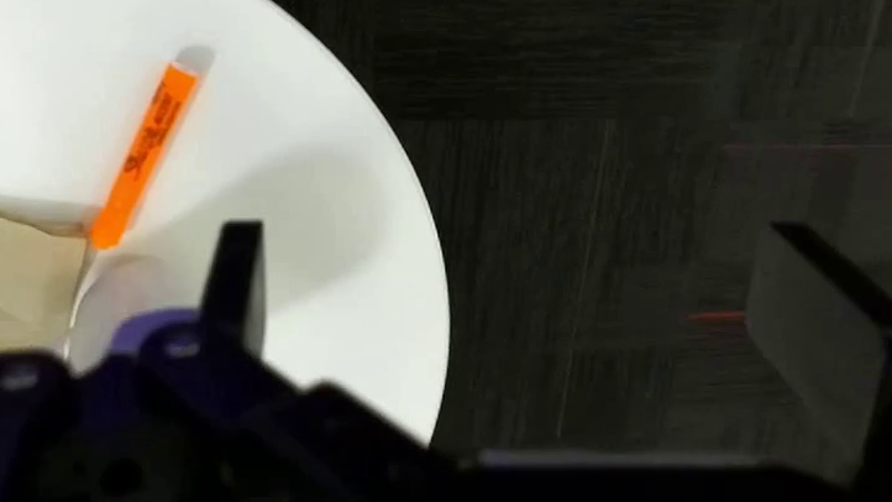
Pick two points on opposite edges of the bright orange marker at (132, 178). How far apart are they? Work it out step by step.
True size ≈ 12.3 cm
Edge pixels: (99, 249), (184, 68)
Apparent size = sqrt((184 - 99)^2 + (249 - 68)^2) = 200 px
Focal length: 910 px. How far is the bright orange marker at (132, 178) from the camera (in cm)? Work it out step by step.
Distance = focal length * true size / apparent size = 910 * 12.3 / 200 = 56.0 cm
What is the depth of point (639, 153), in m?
1.53
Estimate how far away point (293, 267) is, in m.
0.59
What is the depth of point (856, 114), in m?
1.59
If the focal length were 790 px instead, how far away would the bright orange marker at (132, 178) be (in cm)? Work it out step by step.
Distance = focal length * true size / apparent size = 790 * 12.3 / 200 = 48.6 cm
